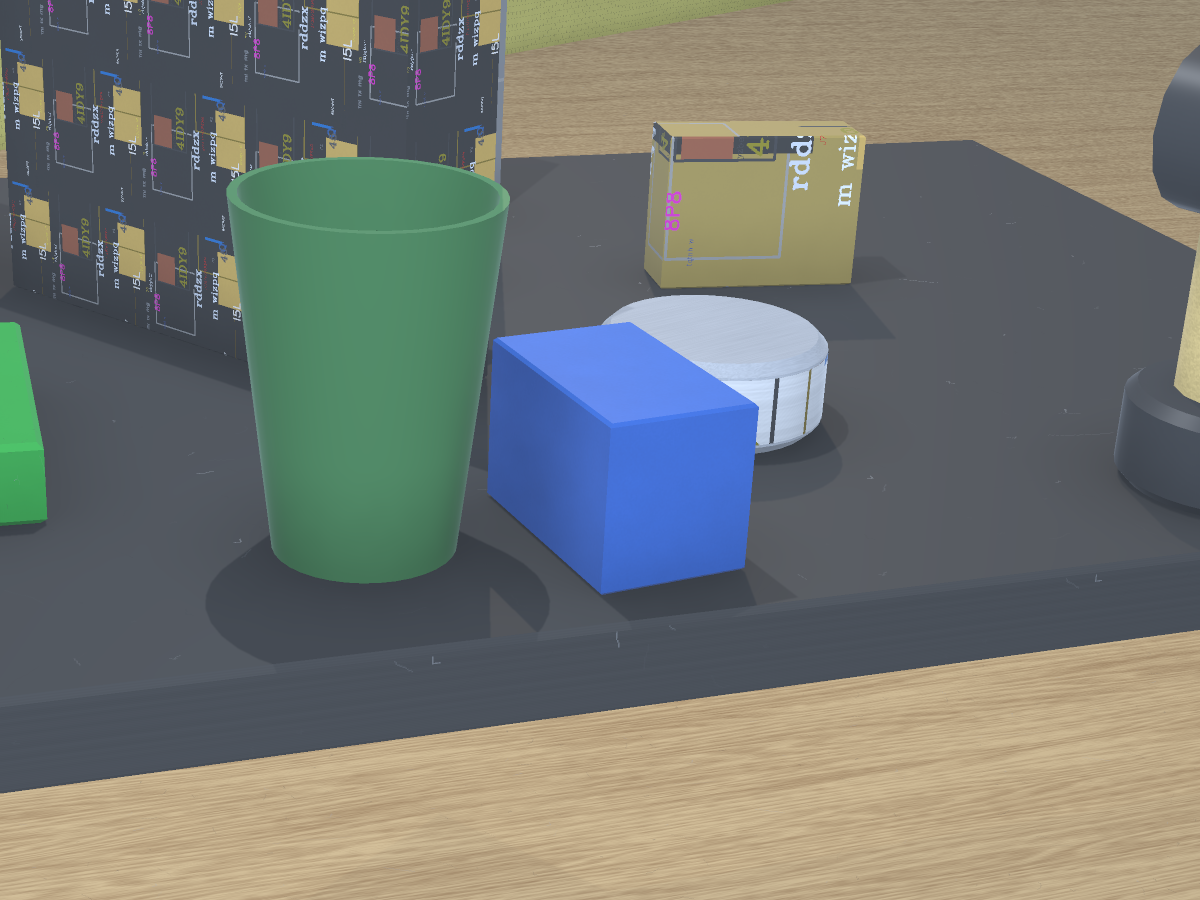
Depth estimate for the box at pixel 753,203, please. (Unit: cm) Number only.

92.2

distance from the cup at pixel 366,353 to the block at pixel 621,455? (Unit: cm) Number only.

8.2

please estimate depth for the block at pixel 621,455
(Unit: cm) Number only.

62.5

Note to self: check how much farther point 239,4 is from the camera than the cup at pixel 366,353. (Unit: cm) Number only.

15.7

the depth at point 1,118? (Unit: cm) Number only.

384.2

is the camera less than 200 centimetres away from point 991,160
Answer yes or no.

yes

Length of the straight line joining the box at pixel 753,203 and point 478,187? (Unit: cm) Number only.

29.6

